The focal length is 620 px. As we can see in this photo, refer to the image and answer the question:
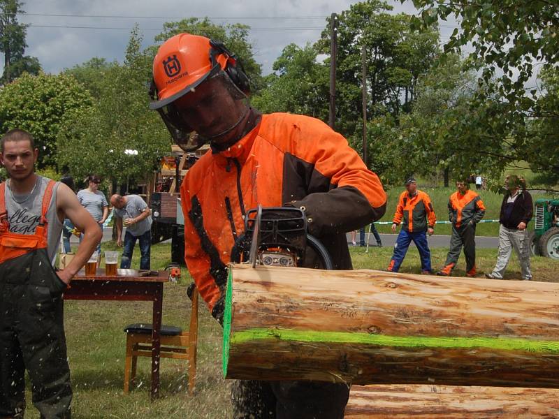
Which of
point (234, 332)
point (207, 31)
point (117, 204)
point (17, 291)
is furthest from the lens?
point (207, 31)

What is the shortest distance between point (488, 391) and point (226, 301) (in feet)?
8.42

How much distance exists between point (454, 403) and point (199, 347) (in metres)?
3.24

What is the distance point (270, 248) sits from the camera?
2133 mm

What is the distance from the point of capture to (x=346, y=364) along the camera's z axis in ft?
6.38

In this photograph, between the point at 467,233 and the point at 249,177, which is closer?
the point at 249,177

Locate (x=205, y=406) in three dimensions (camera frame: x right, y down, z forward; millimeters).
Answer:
(-606, 1622, 5090)

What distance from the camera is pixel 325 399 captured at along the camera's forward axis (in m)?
2.37

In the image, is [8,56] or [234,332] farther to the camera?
[8,56]

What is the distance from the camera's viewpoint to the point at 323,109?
38.8 m

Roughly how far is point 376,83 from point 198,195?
139 ft

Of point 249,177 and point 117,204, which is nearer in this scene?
point 249,177

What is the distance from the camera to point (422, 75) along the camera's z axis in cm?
819

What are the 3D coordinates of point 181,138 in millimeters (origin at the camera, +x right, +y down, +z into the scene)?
(-458, -331, 2887)

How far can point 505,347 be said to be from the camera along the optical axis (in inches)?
77.8

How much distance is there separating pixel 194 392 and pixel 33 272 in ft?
6.66

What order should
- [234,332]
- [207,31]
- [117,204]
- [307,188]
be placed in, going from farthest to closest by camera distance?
[207,31]
[117,204]
[307,188]
[234,332]

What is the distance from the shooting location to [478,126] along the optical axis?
7418mm

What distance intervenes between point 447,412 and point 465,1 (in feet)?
13.5

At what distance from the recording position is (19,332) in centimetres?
383

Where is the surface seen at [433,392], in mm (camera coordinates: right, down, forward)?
(988, 1176, 3973)

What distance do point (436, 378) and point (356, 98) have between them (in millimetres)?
38925

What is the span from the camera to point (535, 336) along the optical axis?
2002mm
